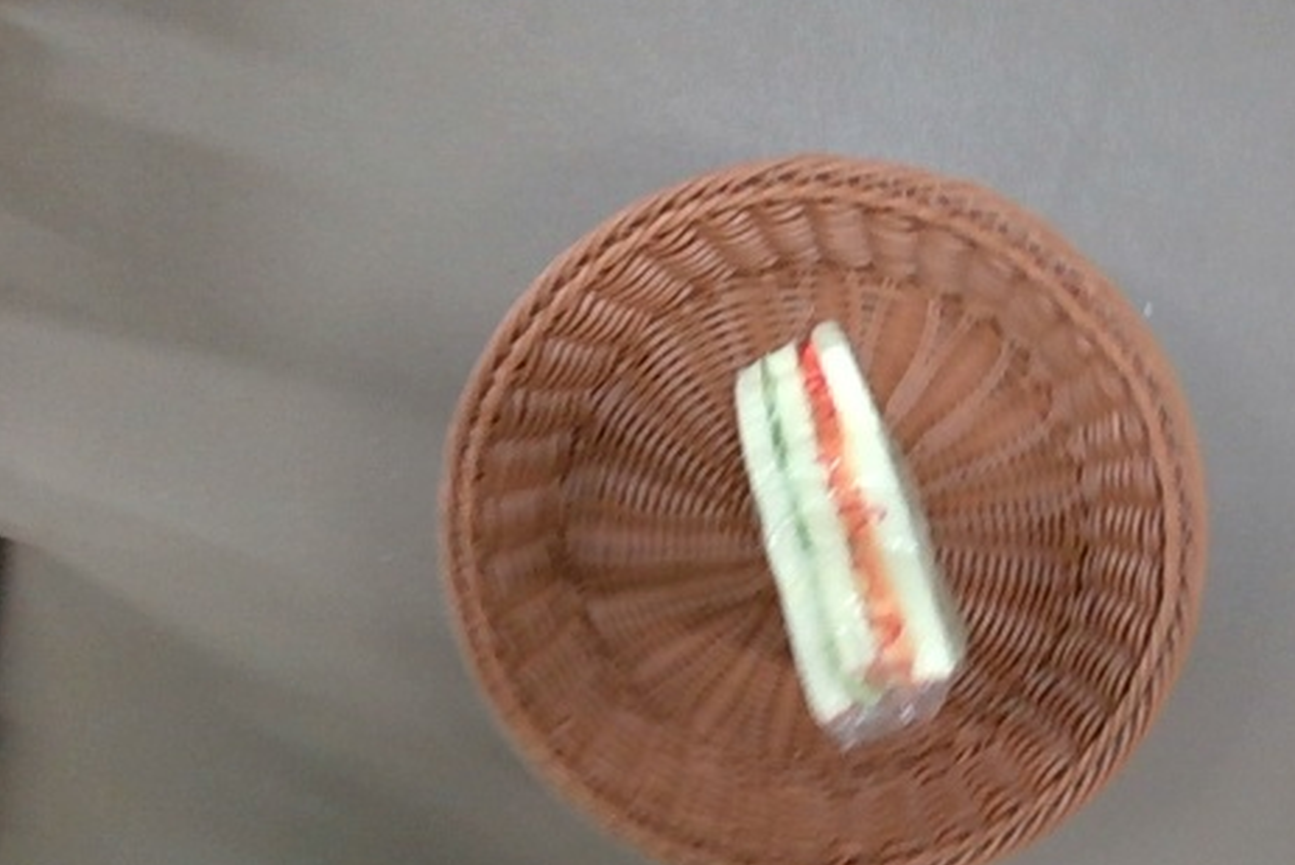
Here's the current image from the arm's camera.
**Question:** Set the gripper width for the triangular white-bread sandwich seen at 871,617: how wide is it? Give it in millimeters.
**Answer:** 54 mm.

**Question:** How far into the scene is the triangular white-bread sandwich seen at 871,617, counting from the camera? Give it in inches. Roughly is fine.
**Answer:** 14 in.

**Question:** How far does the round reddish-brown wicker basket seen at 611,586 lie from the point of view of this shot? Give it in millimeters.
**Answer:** 471 mm.

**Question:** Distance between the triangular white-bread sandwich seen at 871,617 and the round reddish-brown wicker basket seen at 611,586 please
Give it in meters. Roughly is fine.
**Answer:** 0.16 m.

